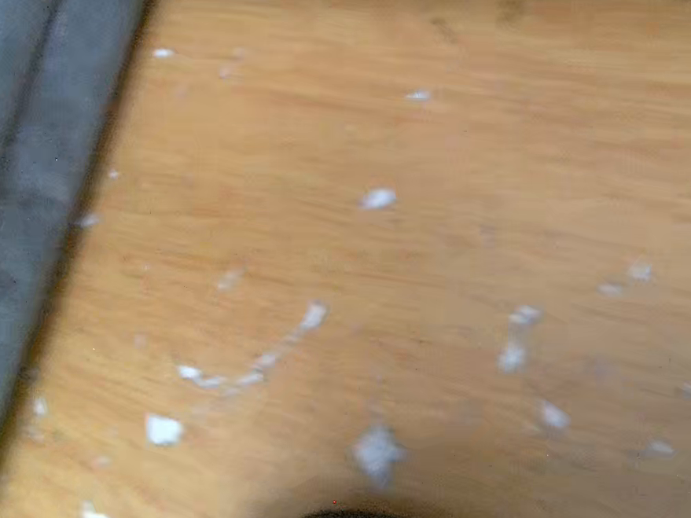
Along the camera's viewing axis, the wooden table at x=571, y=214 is 11 centimeters out.
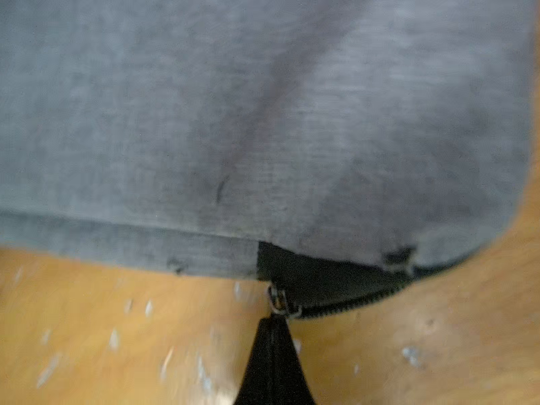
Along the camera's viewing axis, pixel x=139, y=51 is 9 centimeters out.
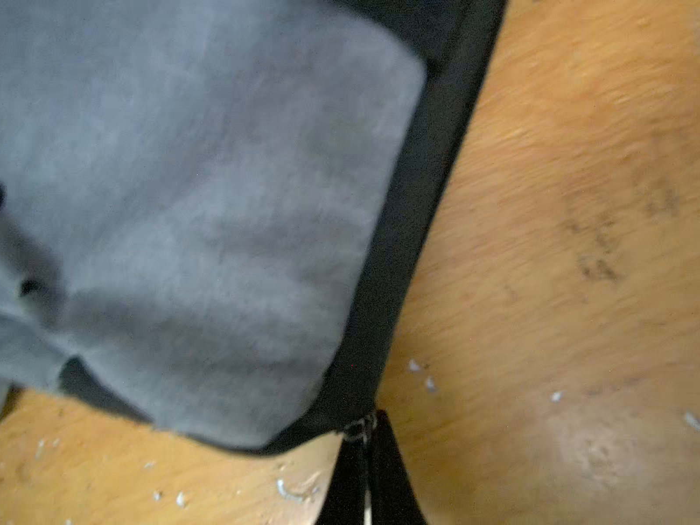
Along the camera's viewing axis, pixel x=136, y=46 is 9 centimeters out.
